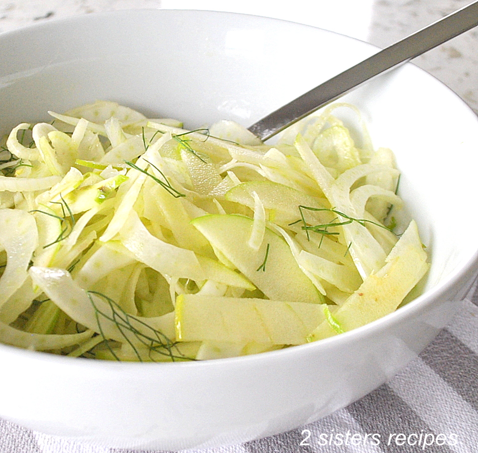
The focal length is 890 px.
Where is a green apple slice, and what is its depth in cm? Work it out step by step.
Location: (245, 319)
Endpoints: (175, 318), (321, 321)
Apparent size = √((321 − 175)² + (321 − 318)²) = 146 px
Actual size ≈ 5.8 cm
Distance from the camera = focal length × actual size ÷ apparent size = 890 × 5.8 ÷ 146 = 35.4 cm
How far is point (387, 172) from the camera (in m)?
0.46
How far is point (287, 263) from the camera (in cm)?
39.0
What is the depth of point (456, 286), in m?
0.33
